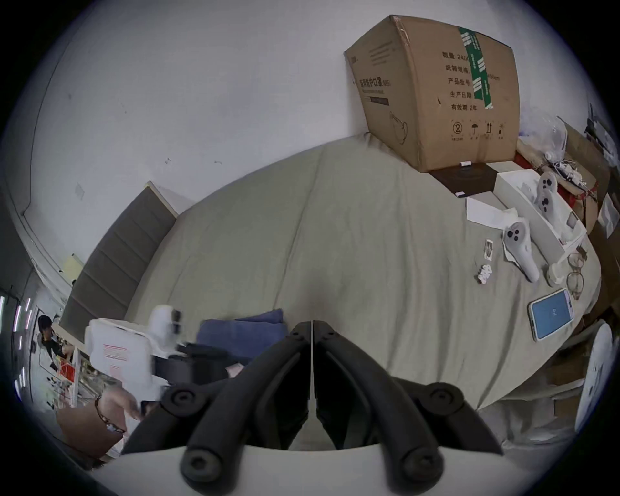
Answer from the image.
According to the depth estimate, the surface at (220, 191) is 105.2 cm from the camera.
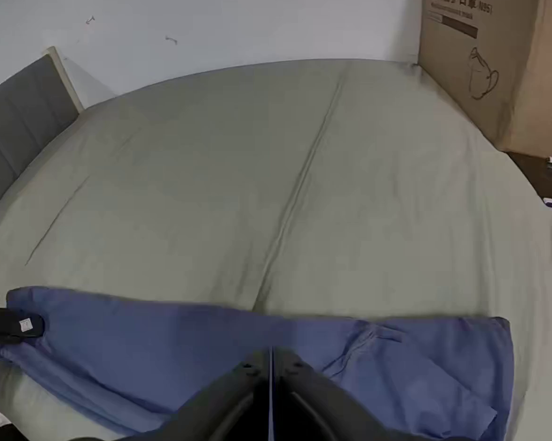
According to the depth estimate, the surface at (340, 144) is 45.5 cm from the camera.
